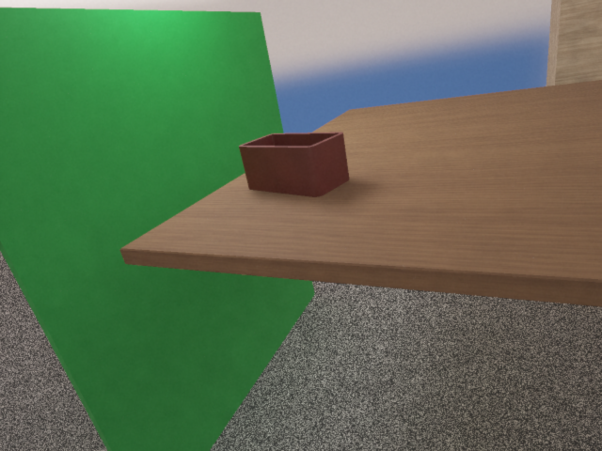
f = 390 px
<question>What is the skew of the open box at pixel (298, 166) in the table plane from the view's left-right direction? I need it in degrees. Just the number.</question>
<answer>41</answer>
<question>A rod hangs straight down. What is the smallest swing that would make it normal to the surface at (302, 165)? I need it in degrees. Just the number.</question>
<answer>90</answer>
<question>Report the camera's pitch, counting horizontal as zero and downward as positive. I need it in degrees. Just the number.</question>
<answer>23</answer>
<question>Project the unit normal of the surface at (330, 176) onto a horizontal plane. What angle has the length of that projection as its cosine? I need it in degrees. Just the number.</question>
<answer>0</answer>
